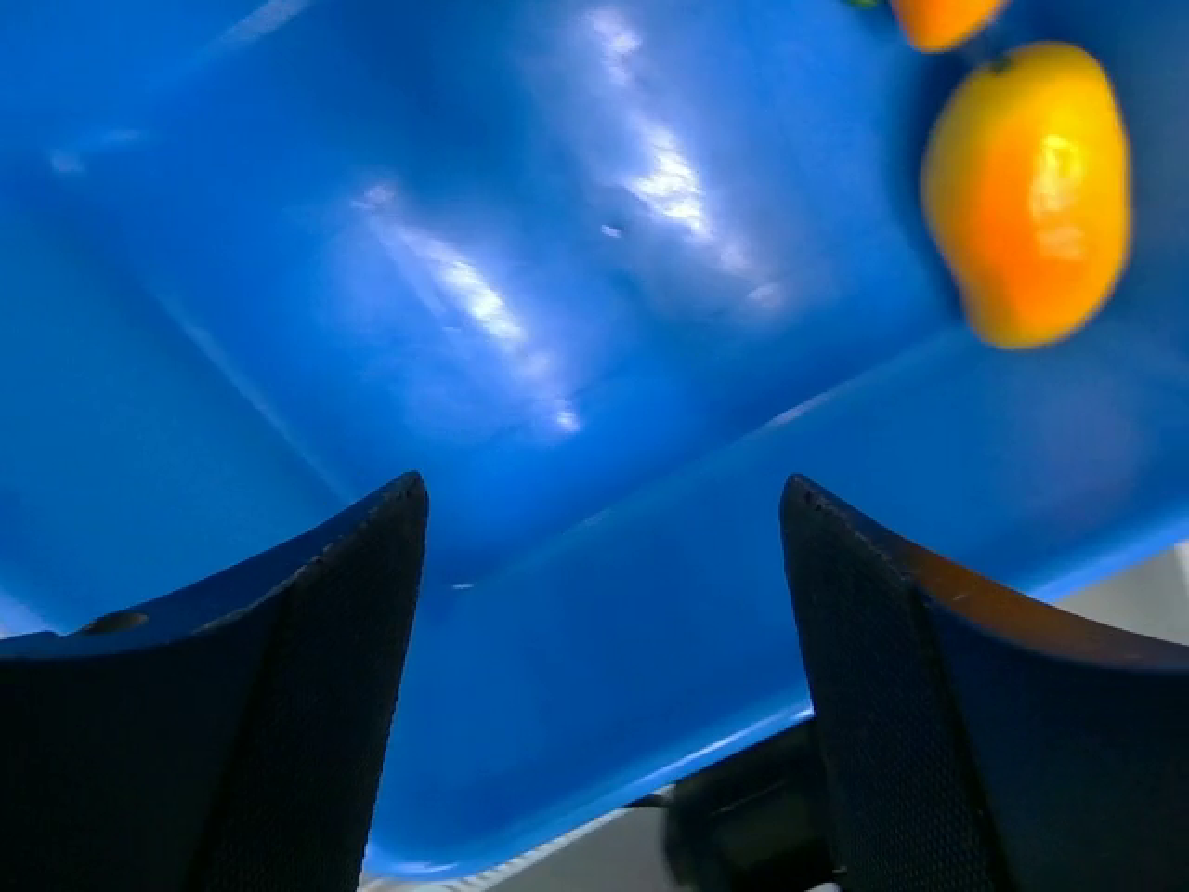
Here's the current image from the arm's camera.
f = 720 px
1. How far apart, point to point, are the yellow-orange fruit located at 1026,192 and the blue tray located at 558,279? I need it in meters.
Looks like 0.170 m.
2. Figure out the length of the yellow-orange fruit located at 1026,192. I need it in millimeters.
I'd say 108 mm.
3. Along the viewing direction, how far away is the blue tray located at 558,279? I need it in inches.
11.4 in.
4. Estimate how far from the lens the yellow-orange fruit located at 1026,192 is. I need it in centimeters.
The yellow-orange fruit located at 1026,192 sits about 23.8 cm away.
